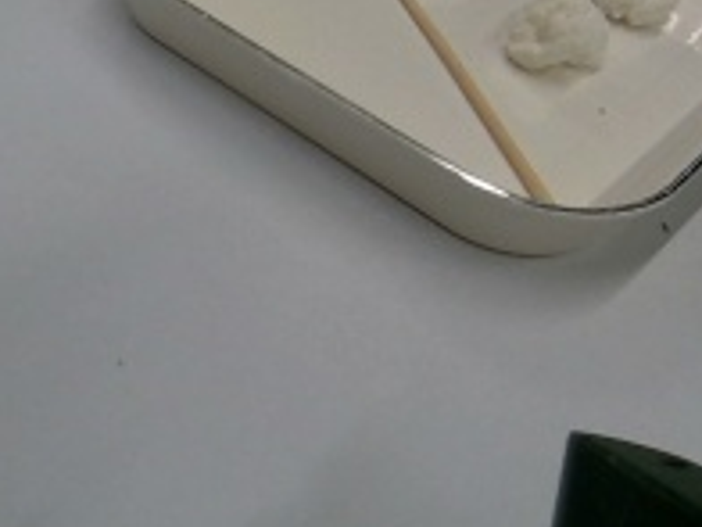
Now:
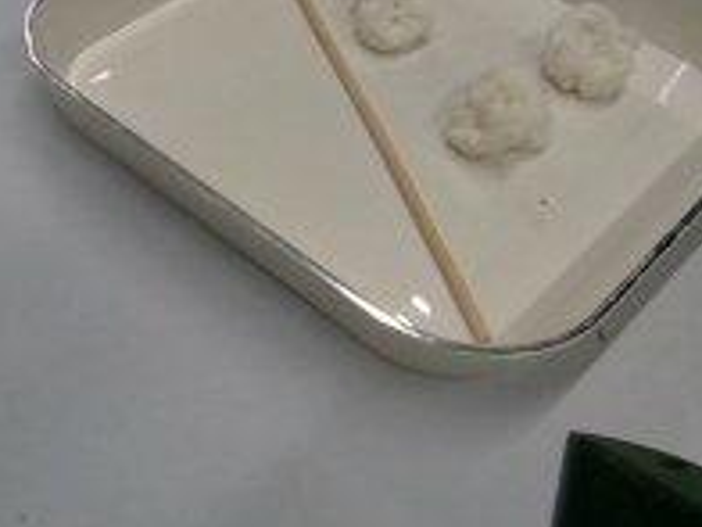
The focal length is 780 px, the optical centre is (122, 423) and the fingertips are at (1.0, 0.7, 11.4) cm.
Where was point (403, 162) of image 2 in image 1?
[468, 70]
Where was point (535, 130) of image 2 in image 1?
[594, 44]
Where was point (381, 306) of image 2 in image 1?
[460, 168]
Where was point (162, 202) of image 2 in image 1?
[237, 99]
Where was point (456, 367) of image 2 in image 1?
[533, 234]
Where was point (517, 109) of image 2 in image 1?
[578, 21]
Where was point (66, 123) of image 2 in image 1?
[141, 31]
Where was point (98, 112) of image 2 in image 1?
[182, 4]
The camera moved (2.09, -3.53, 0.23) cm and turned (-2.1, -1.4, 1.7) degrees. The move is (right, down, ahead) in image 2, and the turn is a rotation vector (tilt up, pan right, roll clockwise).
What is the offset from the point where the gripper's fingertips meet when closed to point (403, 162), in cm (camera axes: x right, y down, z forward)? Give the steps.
In image 1: (468, 70)
Lens distortion: small
Corrected for the turn = (468, 70) rotated by (2.1, 1.4, -1.7) degrees = (486, 20)
Disparity in y = 20 - 162 = -142 px
Pixels from centre = 20 - 423 = -403 px
Depth = (focal length * move down - pixels from centre * move ahead) / disparity = (780 * (-3.53) - (-403) * 0.23) / (-142) = (-2753.4 - (-92.69)) / (-142) = -2660.71 / (-142) = 18.7 cm
Right of the camera = (x - centre x) * depth / focal length = (403 - 122) * 18.7 / 780 = 6.7 cm
Down from the camera = (y - centre y) * depth / focal length = (162 - 423) * 18.7 / 780 = -6.3 cm
Offset = (right, down, depth) - fingertips = (6.7, -6.3, 18.7) - (1.0, 0.7, 11.4) = (5.7, -7.0, 7.3) cm
Between the fingers? no
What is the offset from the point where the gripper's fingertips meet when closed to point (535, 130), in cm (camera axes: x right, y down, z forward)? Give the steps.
In image 1: (594, 44)
Lens distortion: small
Corrected for the turn = (594, 44) rotated by (2.1, 1.4, -1.7) degrees = (618, -13)
Disparity in y = -13 - 130 = -143 px
Pixels from centre = -13 - 423 = -436 px
Depth = (focal length * move down - pixels from centre * move ahead) / disparity = (780 * (-3.53) - (-436) * 0.23) / (-143) = (-2753.4 - (-100.28)) / (-143) = -2653.12 / (-143) = 18.6 cm
Right of the camera = (x - centre x) * depth / focal length = (535 - 122) * 18.6 / 780 = 9.8 cm
Down from the camera = (y - centre y) * depth / focal length = (130 - 423) * 18.6 / 780 = -7.0 cm
Offset = (right, down, depth) - fingertips = (9.8, -7.0, 18.6) - (1.0, 0.7, 11.4) = (8.8, -7.7, 7.2) cm
Between the fingers? no
